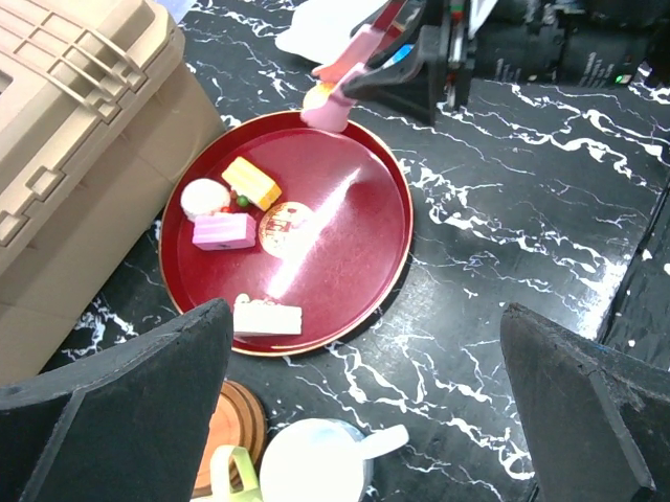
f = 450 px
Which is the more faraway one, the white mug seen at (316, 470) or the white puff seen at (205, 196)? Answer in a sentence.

Between the white mug seen at (316, 470) and the white puff seen at (205, 196), the more distant from the lens is the white puff.

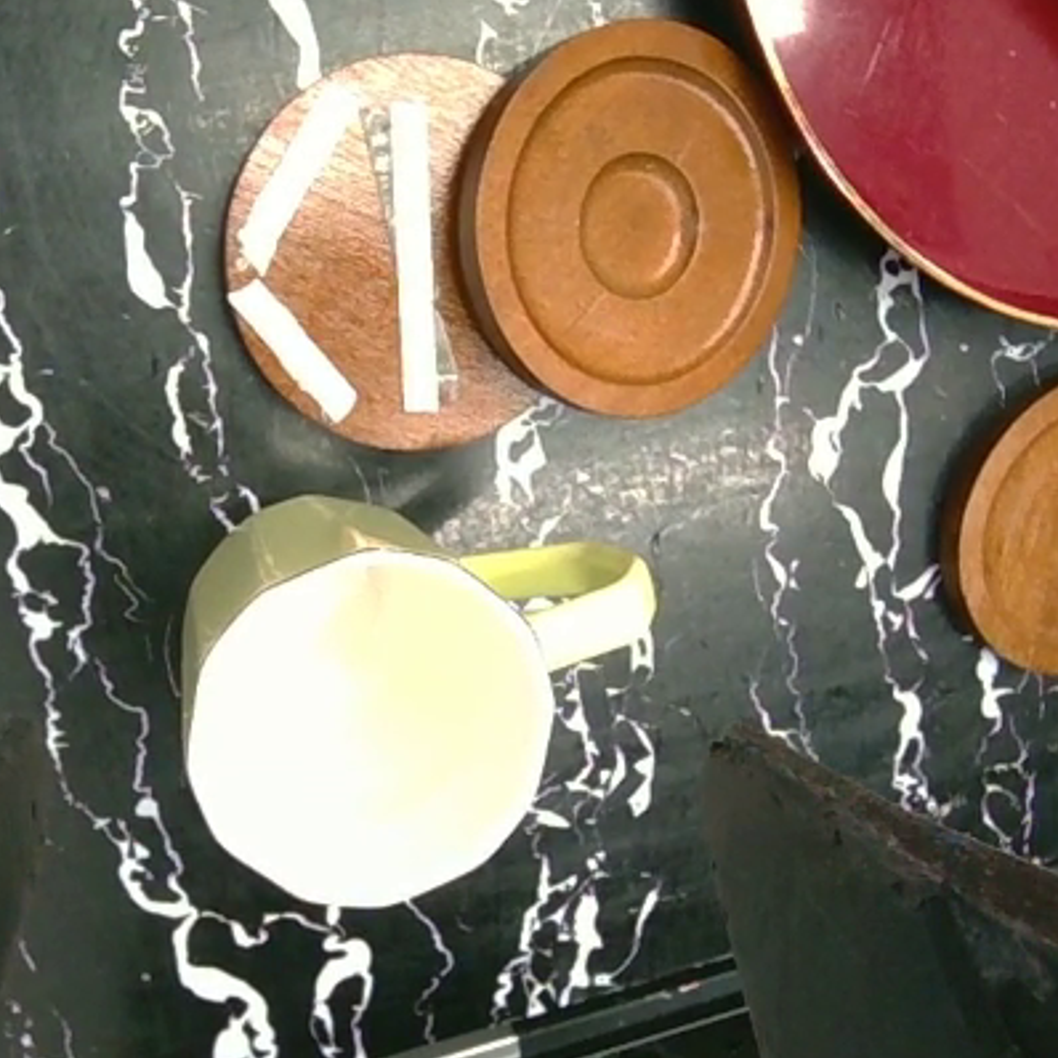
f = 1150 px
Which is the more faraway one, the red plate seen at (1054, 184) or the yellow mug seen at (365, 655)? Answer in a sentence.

Between the red plate seen at (1054, 184) and the yellow mug seen at (365, 655), the more distant from the lens is the red plate.

